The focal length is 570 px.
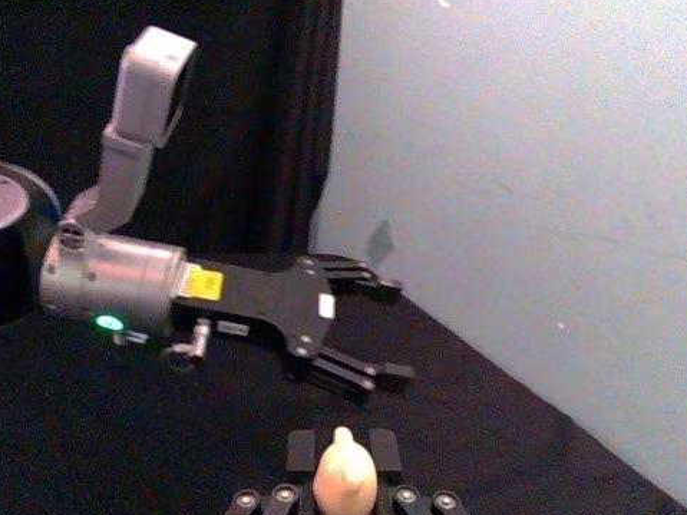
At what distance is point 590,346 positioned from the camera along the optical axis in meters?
0.52

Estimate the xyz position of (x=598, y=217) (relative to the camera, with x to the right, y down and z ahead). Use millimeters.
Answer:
(226, -35, 511)

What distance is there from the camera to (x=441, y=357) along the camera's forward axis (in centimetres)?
61.3

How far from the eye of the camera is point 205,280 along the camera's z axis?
34.6cm

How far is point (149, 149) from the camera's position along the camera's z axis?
10.91 inches

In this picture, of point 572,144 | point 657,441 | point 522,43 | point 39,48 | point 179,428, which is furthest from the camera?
point 39,48

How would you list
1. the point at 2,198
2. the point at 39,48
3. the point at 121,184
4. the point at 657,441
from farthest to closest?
the point at 39,48 > the point at 657,441 > the point at 2,198 > the point at 121,184

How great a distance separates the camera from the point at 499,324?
622 mm

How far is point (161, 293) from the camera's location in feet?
1.07

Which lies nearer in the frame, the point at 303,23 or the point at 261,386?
the point at 261,386

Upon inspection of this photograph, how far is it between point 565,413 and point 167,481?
373 millimetres

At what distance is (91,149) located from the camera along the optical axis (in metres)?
0.84

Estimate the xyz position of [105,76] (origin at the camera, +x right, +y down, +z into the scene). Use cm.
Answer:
(-35.2, -26.7, 81.9)

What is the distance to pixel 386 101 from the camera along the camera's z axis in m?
0.81

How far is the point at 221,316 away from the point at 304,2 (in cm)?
71.0

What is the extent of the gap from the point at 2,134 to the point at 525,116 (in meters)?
0.70

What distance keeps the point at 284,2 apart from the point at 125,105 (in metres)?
0.74

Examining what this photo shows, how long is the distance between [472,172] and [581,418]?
0.940 ft

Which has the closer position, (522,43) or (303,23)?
(522,43)

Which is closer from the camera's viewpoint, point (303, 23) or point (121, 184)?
point (121, 184)

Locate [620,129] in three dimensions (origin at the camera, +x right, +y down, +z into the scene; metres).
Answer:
(0.235, -0.108, 0.492)

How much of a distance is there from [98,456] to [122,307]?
5.30 inches

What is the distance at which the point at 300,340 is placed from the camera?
12.98 inches
